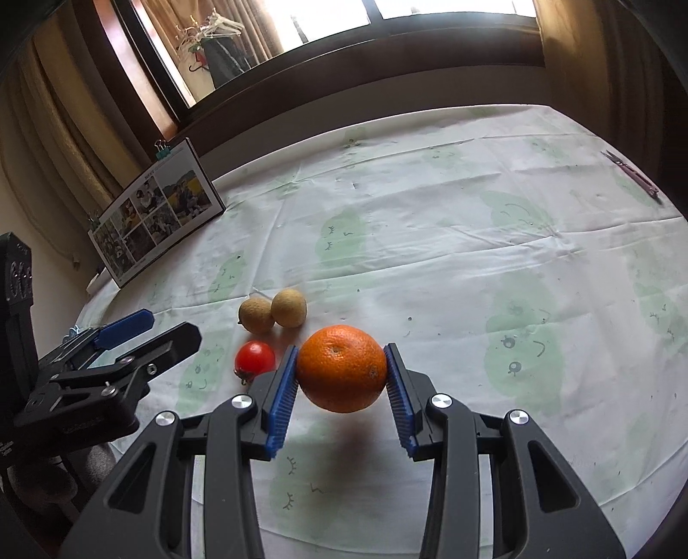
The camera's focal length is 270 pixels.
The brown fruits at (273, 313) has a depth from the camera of 17 centimetres.
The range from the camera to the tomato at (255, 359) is 15 centimetres.
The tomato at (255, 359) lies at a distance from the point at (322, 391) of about 7 centimetres.
